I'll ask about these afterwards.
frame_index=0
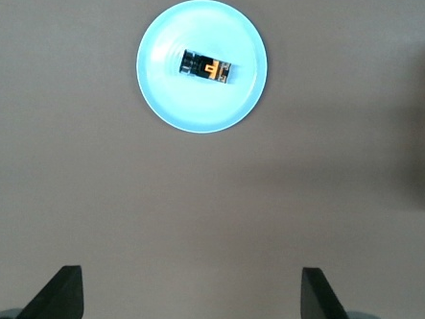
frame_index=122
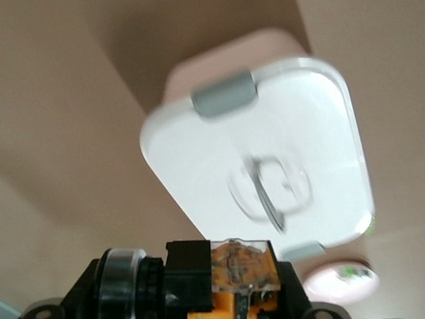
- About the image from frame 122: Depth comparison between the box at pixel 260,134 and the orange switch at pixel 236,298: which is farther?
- the box
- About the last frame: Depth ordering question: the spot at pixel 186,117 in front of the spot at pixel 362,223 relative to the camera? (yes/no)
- yes
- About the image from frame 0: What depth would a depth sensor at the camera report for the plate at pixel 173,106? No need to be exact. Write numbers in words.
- fifty-five centimetres
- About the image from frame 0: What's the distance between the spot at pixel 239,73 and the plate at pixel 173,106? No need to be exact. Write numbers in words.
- eleven centimetres
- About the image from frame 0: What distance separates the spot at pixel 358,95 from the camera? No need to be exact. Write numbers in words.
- fifty-four centimetres
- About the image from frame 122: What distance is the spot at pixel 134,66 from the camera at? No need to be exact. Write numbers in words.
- fifty-one centimetres
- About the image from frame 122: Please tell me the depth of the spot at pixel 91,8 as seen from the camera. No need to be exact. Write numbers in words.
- forty-five centimetres
